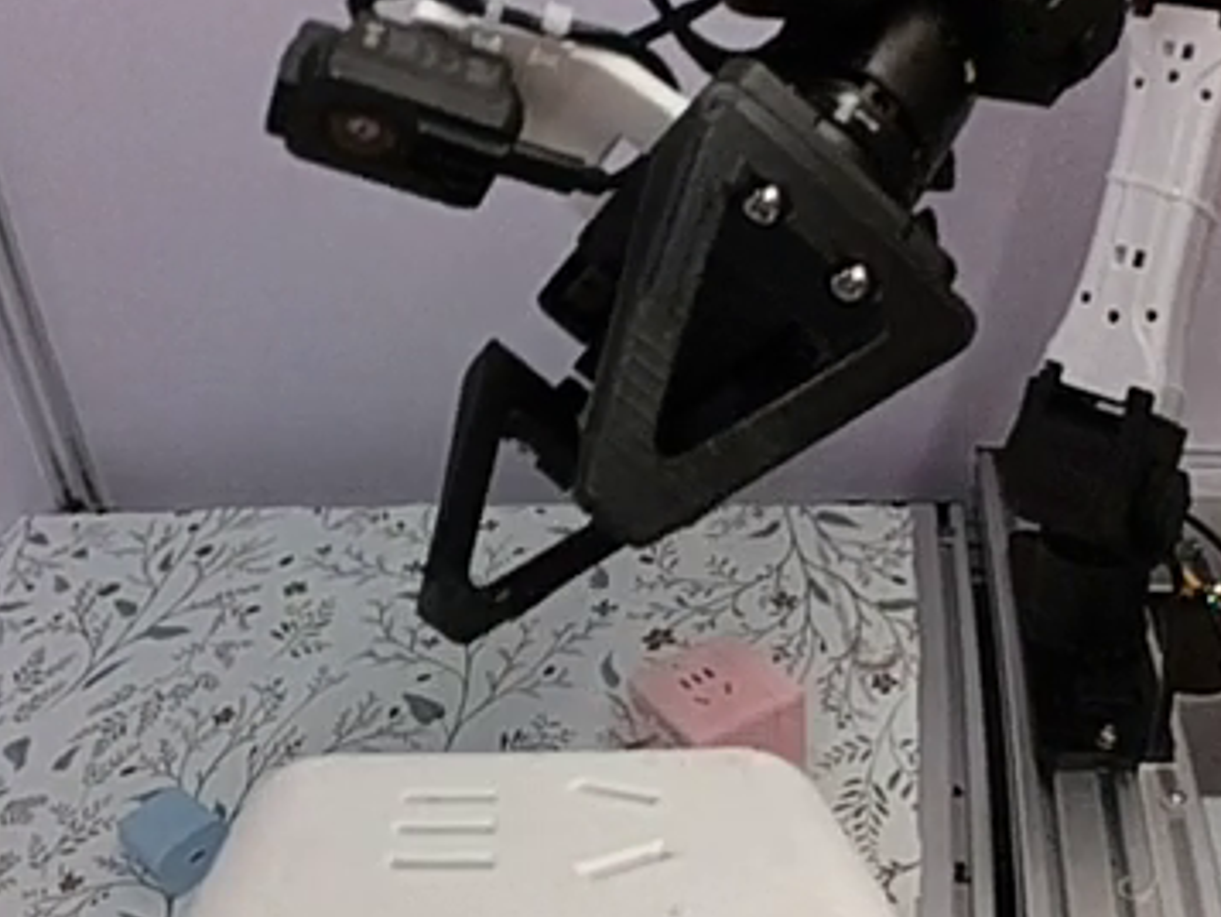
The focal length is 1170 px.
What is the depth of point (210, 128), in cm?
76.4
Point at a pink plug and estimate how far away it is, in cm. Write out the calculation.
Position in the image: (716, 696)
Endpoints: (631, 682), (806, 709)
Apparent size = √((806 - 631)² + (709 - 682)²) = 177 px
True size ≈ 8.0 cm
Depth = focal length × true size / apparent size = 1170 × 8.0 / 177 = 52.9 cm
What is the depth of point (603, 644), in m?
0.65
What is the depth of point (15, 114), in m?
0.79
